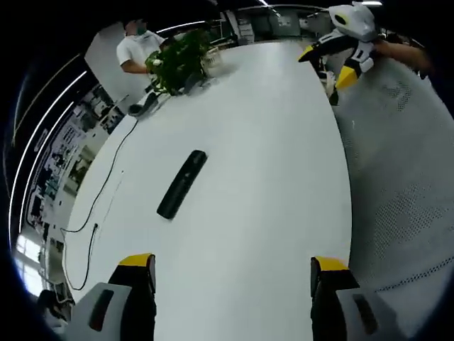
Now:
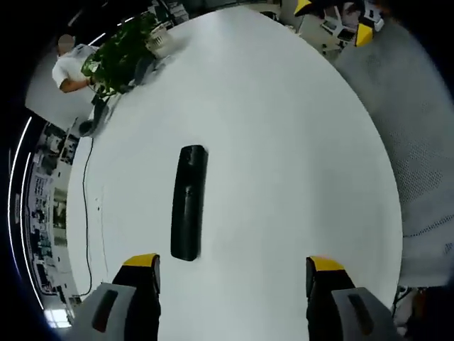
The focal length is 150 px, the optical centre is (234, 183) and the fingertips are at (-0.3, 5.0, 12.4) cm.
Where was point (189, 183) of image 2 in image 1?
[189, 171]
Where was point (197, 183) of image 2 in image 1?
[192, 175]
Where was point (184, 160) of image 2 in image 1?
[191, 158]
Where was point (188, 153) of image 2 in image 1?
[195, 155]
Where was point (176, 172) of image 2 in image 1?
[183, 165]
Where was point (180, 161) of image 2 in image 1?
[188, 159]
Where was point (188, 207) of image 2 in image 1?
[180, 188]
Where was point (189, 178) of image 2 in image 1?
[190, 169]
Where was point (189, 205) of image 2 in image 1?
[181, 187]
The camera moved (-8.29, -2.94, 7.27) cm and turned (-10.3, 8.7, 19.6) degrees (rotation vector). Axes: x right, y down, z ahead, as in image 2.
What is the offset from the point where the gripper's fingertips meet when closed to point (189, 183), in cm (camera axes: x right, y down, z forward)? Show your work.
In image 1: (189, 171)
Lens distortion: small
Without the rotation = (189, 171) rotated by (10.3, -8.7, -19.6) degrees = (155, 164)
Parallax in x = 155 - 189 = -34 px
Pixels from centre = 155 - 234 = -79 px
Depth = (focal length * move right - pixels from centre * move ahead) / parallax = (150 * (-8.29) - (-79) * 7.27) / (-34) = (-1243.5 - (-574.33)) / (-34) = -669.17 / (-34) = 19.7 cm
Right of the camera: about -6.0 cm
Down from the camera: about 0.1 cm
From the fingertips = (right, down, depth) - fingertips = (-6.0, 0.1, 19.7) - (-0.3, 5.0, 12.4) = (-5.7, -4.9, 7.3) cm
Between the fingers? no
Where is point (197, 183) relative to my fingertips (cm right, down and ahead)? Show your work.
In image 1: (192, 175)
Lens distortion: small
Without the rotation = (192, 175) rotated by (10.3, -8.7, -19.6) degrees = (160, 167)
Parallax in x = 160 - 197 = -37 px
Pixels from centre = 160 - 234 = -74 px
Depth = (focal length * move right - pixels from centre * move ahead) / parallax = (150 * (-8.29) - (-74) * 7.27) / (-37) = (-1243.5 - (-537.98)) / (-37) = -705.52 / (-37) = 19.1 cm
Right of the camera: about -4.8 cm
Down from the camera: about 0.1 cm
From the fingertips = (right, down, depth) - fingertips = (-4.8, 0.1, 19.1) - (-0.3, 5.0, 12.4) = (-4.5, -4.9, 6.7) cm
Between the fingers? no
